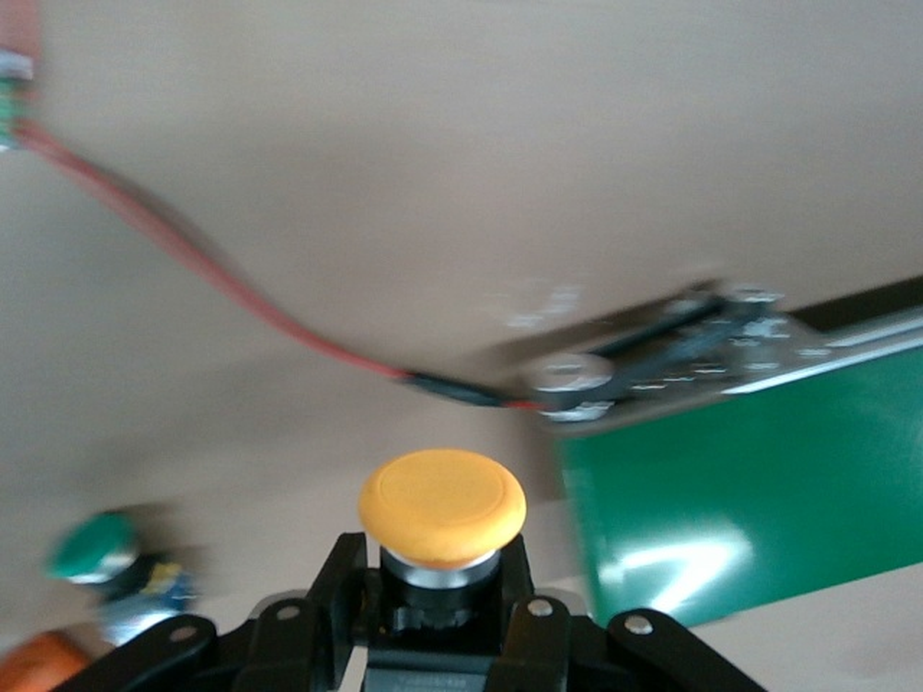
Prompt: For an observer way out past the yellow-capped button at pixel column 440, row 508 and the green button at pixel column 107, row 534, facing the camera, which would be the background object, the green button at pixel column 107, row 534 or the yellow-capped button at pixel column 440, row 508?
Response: the yellow-capped button

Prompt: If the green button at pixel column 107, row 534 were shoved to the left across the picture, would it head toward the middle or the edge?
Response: the edge

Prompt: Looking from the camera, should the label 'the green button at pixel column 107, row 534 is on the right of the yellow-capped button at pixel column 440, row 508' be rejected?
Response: yes

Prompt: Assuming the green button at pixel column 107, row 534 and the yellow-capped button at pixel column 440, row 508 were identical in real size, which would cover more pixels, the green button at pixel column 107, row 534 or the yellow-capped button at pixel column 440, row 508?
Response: the yellow-capped button

